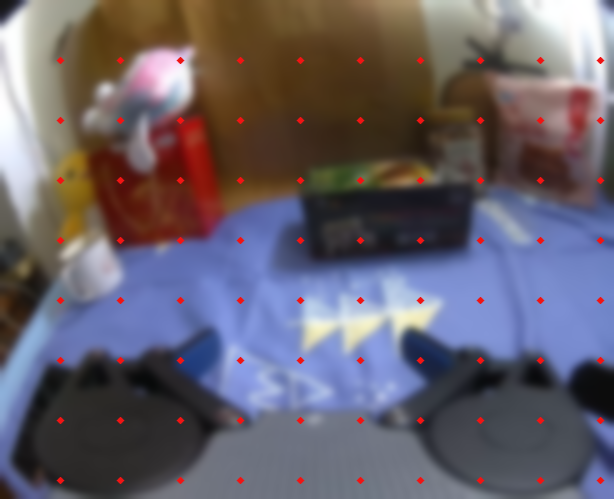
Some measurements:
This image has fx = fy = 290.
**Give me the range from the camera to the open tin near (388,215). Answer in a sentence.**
It's about 11.9in away.

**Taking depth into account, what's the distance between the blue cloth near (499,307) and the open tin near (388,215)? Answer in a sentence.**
They're about 6.0in apart.

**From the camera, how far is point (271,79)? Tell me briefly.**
Approximately 15.9in.

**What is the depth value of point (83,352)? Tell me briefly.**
Approximately 9.8in.

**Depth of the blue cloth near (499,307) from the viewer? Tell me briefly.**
About 9.0in.

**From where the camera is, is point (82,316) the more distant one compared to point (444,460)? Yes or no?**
yes

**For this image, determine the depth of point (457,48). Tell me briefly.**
Approximately 14.2in.

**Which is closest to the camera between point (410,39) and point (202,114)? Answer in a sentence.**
That's point (410,39).

